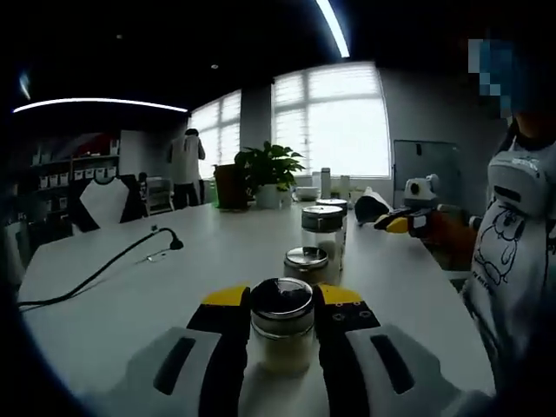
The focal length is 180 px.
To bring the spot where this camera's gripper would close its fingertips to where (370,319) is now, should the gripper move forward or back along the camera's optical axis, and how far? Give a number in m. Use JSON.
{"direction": "back", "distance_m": 0.064}

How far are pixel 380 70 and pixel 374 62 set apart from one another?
0.164m

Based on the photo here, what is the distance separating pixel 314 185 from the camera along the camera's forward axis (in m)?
2.033

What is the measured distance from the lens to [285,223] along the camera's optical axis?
667 millimetres

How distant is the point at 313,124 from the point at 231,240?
8.029 feet

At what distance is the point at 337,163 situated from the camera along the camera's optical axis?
2.420 metres

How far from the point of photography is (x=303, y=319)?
0.292 ft

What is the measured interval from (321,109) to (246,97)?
1454 mm

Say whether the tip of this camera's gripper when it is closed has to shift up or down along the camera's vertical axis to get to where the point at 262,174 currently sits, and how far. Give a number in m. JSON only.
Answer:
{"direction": "up", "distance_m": 0.225}

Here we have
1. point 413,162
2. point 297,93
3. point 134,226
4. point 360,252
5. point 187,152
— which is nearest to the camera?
point 360,252

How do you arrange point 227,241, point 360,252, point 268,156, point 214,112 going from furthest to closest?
point 214,112, point 268,156, point 227,241, point 360,252

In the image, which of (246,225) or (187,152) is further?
(187,152)

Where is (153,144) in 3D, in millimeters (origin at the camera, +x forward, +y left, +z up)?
(4068, 3754, 1777)

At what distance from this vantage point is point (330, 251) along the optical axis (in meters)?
0.222

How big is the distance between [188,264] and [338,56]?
10.287ft

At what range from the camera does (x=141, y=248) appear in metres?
0.384

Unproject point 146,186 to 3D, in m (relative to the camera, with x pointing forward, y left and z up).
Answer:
(2.239, 2.127, 0.309)

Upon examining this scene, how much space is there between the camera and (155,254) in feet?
1.179

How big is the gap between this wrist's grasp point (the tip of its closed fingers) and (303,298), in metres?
0.031

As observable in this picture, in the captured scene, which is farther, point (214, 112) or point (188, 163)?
point (214, 112)

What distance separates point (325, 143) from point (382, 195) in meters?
1.069

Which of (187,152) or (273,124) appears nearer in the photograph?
(187,152)

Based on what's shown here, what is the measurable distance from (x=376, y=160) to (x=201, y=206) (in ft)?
7.051

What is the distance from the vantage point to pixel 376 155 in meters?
2.149

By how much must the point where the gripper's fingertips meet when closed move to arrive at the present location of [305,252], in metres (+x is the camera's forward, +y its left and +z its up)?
(0.059, -0.025, 0.003)

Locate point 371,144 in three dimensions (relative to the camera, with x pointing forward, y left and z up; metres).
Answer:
(2.157, -1.183, 0.829)

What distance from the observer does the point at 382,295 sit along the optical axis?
21.4 cm
